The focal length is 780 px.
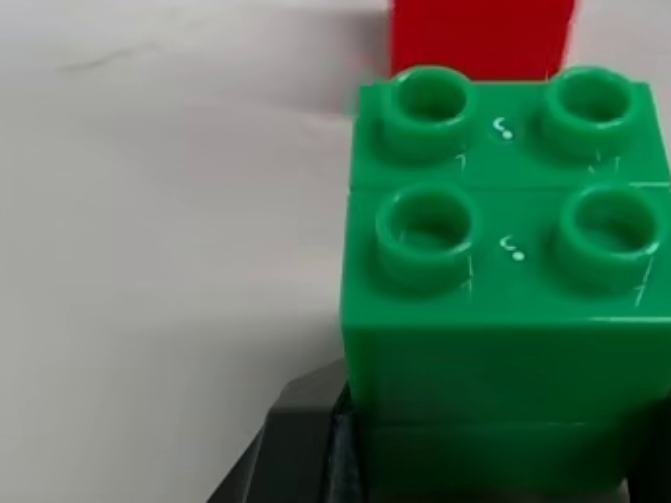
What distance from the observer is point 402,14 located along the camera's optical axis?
13.2cm

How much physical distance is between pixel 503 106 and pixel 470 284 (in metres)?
0.03

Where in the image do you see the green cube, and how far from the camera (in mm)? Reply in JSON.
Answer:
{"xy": [511, 288], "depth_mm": 74}

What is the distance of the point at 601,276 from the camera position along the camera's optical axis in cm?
7.1

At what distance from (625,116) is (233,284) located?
5.8cm

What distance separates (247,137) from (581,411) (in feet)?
0.26

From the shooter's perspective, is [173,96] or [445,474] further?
[173,96]

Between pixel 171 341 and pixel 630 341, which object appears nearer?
pixel 630 341

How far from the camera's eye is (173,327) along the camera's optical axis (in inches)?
4.25

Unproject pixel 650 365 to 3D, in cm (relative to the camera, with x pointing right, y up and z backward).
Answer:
(3.1, -1.1, -7.3)

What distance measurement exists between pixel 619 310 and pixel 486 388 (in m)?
0.02

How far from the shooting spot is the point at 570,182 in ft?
0.27

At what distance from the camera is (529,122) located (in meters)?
0.09

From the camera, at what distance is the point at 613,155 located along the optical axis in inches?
3.29

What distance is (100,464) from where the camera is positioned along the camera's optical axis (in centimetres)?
9.4

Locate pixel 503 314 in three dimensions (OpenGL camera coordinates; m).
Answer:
(0.016, -0.006, -0.072)

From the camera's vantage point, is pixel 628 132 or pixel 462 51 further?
pixel 462 51

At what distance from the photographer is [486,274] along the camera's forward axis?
0.246 feet
